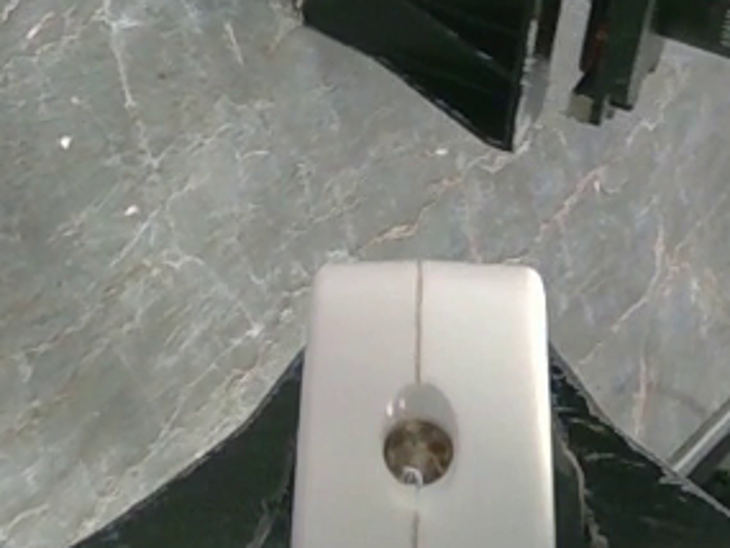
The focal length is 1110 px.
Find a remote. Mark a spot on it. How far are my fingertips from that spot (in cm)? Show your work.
Where the fingertips would meet: at (430, 359), depth: about 14.9 cm
Remote: at (421, 508), depth: about 8.3 cm
Forward = object depth - fingertip depth = 8.3 - 14.9 = -6.6 cm
Right of the fingertips: about 0.0 cm
Down from the fingertips: about 0.3 cm
Total distance = sqrt(forward^2 + right^2 + down^2) = sqrt((-6.6)^2 + 0.0^2 + 0.3^2) = 6.6 cm
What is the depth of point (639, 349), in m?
0.540
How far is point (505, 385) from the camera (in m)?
0.089
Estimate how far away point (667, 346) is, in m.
0.567
